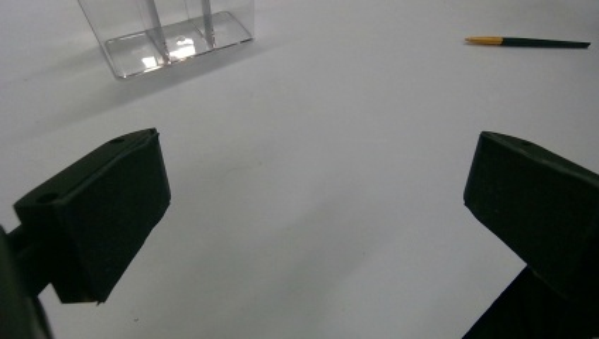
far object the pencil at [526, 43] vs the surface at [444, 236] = pencil at [526, 43]
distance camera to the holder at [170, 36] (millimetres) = 238
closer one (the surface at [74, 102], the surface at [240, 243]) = surface at [240, 243]
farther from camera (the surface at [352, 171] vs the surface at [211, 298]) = surface at [352, 171]
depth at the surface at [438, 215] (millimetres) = 197
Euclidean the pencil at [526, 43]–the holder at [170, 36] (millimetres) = 353
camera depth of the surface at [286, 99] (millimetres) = 247
